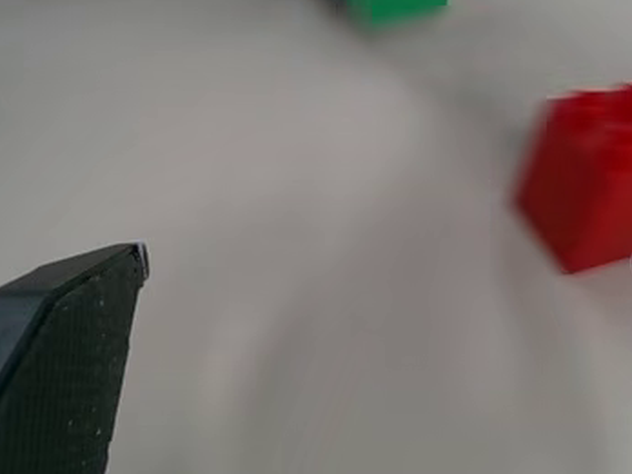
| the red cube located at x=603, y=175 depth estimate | 17.0 centimeters |
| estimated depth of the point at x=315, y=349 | 17.5 centimeters |
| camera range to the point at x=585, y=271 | 20.1 centimeters |
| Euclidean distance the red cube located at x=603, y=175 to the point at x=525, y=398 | 5.7 centimeters |
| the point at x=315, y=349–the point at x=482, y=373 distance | 4.2 centimeters |
